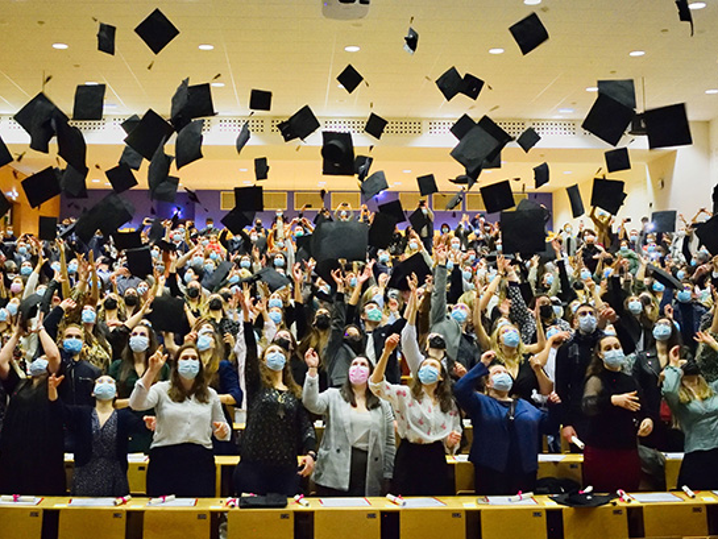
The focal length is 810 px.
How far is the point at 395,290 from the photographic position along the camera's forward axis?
23.8 feet

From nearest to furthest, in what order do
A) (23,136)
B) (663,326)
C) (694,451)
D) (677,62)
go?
(694,451)
(663,326)
(677,62)
(23,136)

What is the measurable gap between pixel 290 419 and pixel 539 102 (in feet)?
36.2

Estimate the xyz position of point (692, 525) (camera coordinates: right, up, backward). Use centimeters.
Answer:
(171, -131, -426)

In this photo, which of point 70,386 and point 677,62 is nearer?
point 70,386

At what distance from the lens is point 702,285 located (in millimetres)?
9591

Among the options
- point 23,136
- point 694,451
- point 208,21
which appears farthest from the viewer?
point 23,136

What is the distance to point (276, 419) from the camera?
430 cm

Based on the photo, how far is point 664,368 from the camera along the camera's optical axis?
5.21 metres

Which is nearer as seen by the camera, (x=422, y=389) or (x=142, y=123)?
(x=422, y=389)

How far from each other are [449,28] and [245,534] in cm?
774

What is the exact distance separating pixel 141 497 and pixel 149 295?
2182mm

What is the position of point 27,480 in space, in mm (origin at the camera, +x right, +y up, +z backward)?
(-1762, -1119, -4227)

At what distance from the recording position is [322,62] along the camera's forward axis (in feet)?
38.2

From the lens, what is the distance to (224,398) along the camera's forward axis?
4.75 meters

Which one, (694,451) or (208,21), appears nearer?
(694,451)

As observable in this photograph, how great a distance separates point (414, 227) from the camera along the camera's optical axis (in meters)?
8.40

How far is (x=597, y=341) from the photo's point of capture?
493 centimetres

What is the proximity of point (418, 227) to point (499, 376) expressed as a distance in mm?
4133

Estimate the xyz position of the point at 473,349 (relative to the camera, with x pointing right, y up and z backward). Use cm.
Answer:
(85, -60, -609)

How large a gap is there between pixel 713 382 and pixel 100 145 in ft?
40.5

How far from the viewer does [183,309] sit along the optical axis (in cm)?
563

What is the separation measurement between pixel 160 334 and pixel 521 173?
15117mm
